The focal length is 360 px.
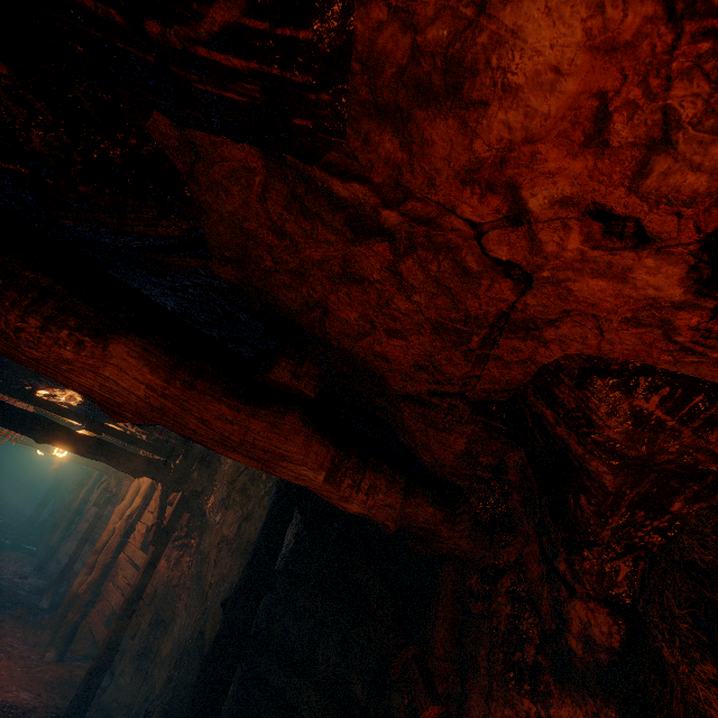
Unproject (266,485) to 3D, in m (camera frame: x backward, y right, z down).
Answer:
(-6.16, -1.59, 2.17)

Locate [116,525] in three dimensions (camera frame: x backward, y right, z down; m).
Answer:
(-8.59, -5.81, 3.98)

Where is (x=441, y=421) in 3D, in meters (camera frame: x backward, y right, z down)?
(-2.42, 0.56, 0.42)

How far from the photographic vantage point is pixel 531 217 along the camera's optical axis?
1.25m

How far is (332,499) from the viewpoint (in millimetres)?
1962

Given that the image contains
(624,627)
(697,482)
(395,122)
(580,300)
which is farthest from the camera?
(624,627)

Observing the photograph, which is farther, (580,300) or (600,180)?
(580,300)

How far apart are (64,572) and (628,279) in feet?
48.1

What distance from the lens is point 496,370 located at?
77.6 inches

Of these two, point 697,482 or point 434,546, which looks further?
point 434,546

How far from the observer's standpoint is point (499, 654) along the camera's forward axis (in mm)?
2570

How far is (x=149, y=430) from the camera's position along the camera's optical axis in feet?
22.6

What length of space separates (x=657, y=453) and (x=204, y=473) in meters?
7.63

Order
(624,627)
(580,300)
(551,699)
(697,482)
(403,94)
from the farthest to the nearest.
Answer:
1. (551,699)
2. (624,627)
3. (697,482)
4. (580,300)
5. (403,94)

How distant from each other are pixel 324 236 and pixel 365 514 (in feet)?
5.02

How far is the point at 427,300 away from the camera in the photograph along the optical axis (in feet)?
5.58

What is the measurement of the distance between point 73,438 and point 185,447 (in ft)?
6.36

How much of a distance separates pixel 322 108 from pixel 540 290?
106cm

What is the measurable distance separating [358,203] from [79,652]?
11.5 m

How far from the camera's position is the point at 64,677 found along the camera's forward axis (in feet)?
22.7

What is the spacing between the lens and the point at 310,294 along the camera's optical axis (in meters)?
1.91

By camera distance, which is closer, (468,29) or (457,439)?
(468,29)

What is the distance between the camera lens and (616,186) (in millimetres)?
1083
